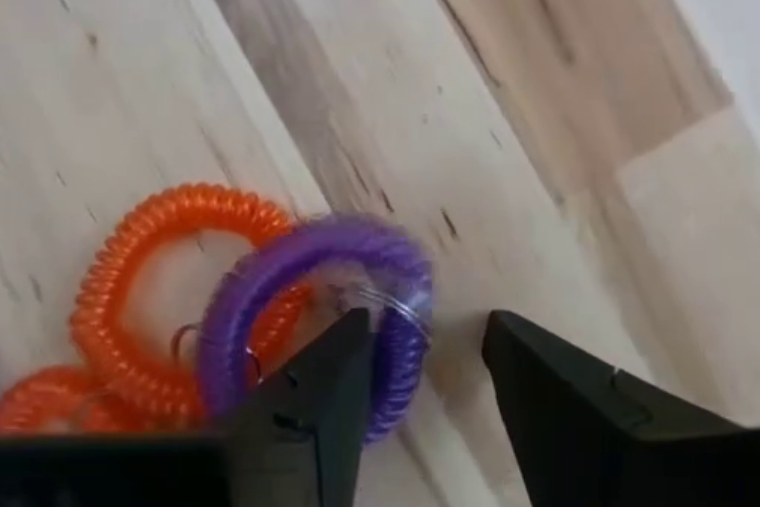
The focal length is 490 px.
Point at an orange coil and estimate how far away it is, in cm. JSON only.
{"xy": [57, 397], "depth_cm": 10.3}
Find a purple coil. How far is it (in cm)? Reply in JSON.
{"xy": [342, 239], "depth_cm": 9.7}
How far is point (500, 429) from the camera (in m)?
0.102
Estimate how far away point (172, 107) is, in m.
0.100
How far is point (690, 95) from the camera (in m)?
0.095
